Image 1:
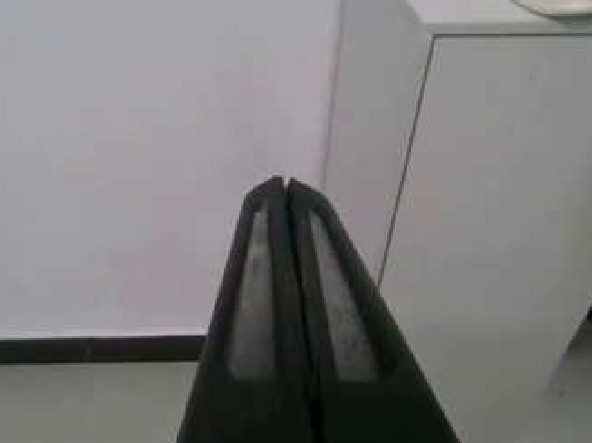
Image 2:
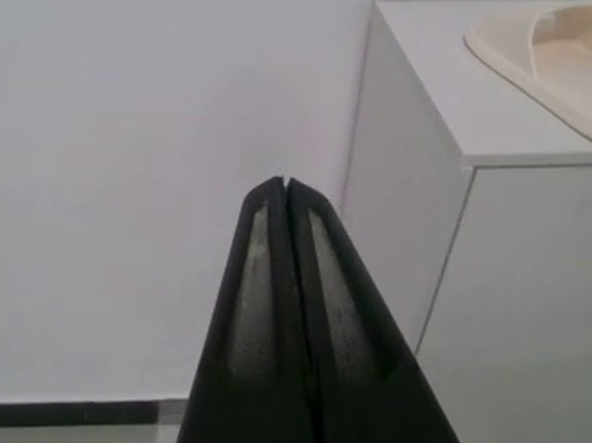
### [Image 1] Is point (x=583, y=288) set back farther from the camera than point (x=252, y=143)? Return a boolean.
false

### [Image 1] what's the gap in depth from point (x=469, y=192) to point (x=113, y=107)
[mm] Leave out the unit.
170

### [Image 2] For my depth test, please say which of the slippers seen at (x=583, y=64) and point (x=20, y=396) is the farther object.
point (x=20, y=396)

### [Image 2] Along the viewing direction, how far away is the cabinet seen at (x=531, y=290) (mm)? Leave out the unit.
427

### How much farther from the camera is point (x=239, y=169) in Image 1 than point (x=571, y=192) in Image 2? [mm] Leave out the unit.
347

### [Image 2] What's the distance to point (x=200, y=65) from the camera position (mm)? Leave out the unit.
548

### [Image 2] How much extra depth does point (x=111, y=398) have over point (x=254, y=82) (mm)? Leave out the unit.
279

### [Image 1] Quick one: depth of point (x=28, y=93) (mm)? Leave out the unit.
620

